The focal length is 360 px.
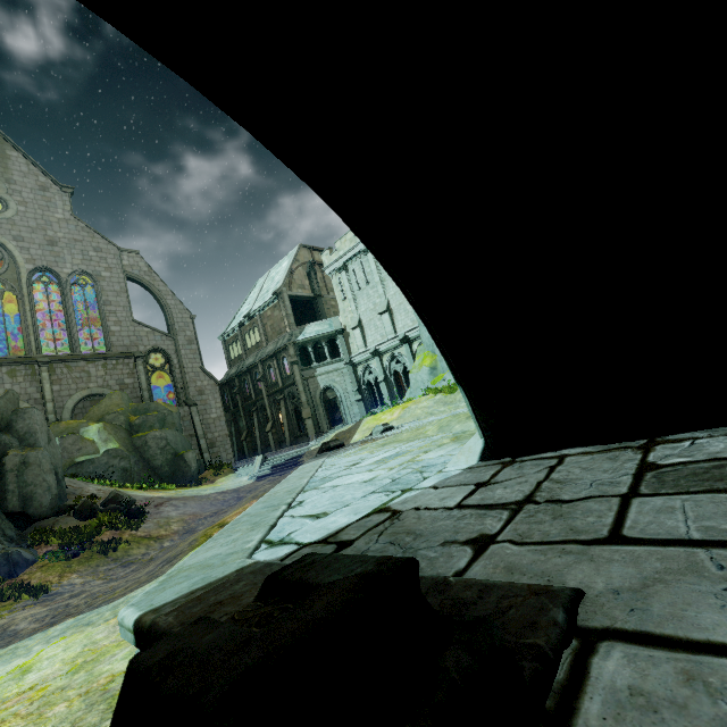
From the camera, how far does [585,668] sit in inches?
35.2

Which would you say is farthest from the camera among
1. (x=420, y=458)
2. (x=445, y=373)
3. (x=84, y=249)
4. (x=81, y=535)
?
(x=84, y=249)

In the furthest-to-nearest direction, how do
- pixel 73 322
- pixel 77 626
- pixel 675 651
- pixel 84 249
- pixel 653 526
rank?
pixel 84 249 > pixel 73 322 > pixel 77 626 > pixel 653 526 > pixel 675 651

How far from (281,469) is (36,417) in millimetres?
11823

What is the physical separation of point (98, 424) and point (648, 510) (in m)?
27.3

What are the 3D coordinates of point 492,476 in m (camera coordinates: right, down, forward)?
(1.08, 0.94, 3.04)

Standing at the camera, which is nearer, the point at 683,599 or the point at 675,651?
the point at 675,651

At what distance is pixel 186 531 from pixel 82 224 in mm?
27868

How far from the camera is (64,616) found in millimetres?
7238

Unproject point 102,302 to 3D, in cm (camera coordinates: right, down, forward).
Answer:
(-2035, -474, 2838)

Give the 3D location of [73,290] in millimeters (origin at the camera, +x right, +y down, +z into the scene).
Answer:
(-26024, -6570, 32594)

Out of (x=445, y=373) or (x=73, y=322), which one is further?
(x=73, y=322)

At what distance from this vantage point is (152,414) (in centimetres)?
2512

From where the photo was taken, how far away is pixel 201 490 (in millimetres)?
21688

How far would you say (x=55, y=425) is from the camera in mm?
22312

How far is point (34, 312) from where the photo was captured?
83.2ft

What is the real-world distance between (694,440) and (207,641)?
3024mm

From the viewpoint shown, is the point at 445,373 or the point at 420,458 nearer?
the point at 420,458

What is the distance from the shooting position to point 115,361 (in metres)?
27.6

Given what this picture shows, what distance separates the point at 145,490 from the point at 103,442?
13.8 feet

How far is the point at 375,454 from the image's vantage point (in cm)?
751

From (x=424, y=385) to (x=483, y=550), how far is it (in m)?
24.4

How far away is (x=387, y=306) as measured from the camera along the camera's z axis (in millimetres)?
29781
